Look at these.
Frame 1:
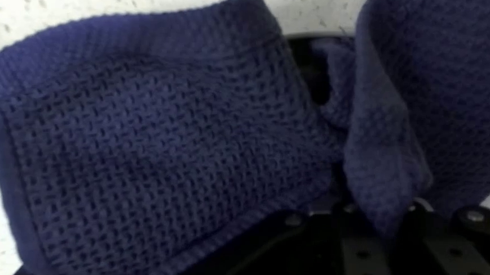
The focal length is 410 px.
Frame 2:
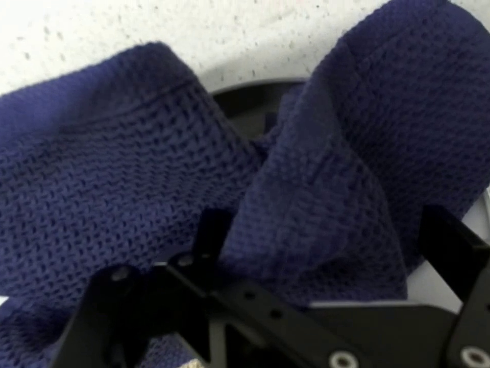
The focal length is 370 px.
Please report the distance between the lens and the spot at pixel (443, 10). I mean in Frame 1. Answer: 5.8 inches
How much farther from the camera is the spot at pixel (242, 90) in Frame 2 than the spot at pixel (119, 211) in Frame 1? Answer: 1.6 inches
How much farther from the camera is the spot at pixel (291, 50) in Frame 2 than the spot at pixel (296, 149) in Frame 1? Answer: 1.3 inches
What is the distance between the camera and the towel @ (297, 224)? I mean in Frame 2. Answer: 4.5 inches
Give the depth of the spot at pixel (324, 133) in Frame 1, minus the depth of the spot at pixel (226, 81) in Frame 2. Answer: -1.5 inches
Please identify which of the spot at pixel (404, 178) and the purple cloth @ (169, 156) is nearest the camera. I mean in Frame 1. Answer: the spot at pixel (404, 178)
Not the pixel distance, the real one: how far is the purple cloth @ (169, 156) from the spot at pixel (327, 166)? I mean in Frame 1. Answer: 2.2 inches
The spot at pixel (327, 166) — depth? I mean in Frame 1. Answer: 5.8 inches
